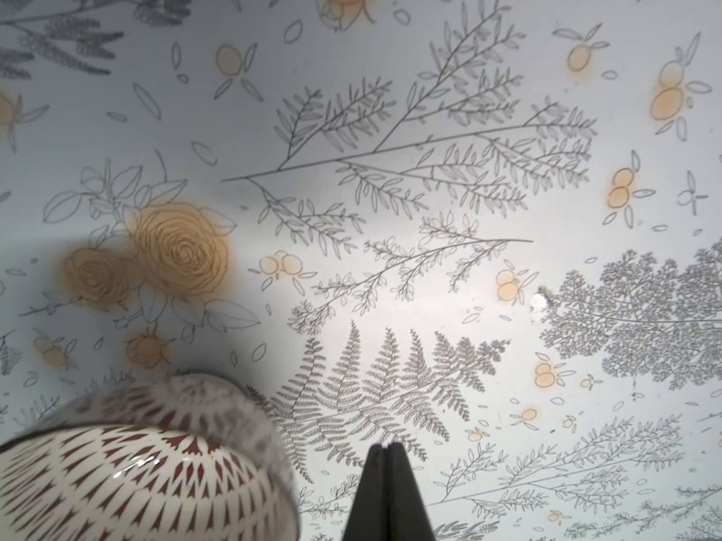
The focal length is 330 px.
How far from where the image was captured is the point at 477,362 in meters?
0.172

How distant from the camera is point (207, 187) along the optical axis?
0.141 meters

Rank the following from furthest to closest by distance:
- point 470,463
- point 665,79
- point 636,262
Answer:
point 470,463
point 636,262
point 665,79

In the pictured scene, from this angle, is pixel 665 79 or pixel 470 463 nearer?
pixel 665 79

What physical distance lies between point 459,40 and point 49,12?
0.144m

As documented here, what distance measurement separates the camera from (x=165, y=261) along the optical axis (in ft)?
0.505

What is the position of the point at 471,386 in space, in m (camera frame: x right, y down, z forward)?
(0.062, 0.060, 0.178)

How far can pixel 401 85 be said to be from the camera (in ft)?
0.412

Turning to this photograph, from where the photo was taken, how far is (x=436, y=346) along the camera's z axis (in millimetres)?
169

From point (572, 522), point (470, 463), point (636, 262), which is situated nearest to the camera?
point (636, 262)

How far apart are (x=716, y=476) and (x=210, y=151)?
35.5cm

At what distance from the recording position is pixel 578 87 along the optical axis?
0.124 meters

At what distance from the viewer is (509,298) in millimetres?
158

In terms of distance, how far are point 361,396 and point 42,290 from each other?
6.24 inches

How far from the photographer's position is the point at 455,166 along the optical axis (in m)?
0.136

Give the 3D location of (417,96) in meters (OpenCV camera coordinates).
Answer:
(0.022, -0.064, 0.127)

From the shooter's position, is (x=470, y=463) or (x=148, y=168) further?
(x=470, y=463)

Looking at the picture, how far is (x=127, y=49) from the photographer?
4.88 inches

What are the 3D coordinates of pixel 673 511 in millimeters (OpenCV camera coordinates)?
(224, 162, 218)

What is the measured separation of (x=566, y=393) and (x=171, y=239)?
21.8cm

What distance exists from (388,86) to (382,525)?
129 millimetres

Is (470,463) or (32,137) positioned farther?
(470,463)

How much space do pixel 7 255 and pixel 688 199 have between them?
0.999 feet
